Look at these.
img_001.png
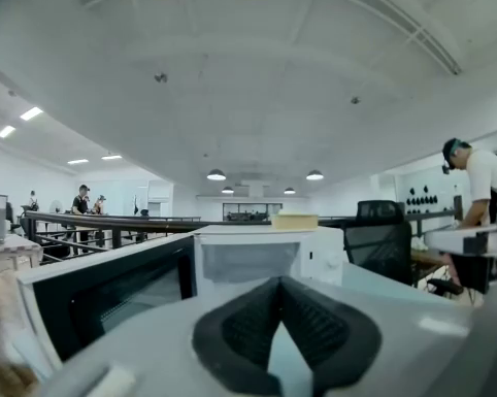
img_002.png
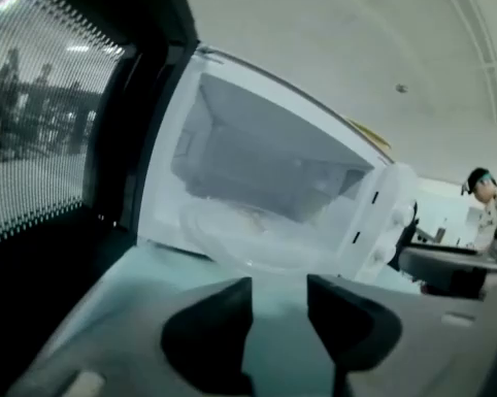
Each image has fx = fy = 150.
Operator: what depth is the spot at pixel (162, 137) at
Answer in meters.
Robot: approximately 0.16 meters
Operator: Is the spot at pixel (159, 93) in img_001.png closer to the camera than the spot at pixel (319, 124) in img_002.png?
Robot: no
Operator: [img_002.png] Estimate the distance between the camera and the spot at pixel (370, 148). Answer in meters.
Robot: approximately 0.20 meters
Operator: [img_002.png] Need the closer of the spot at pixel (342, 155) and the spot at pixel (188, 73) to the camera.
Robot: the spot at pixel (188, 73)
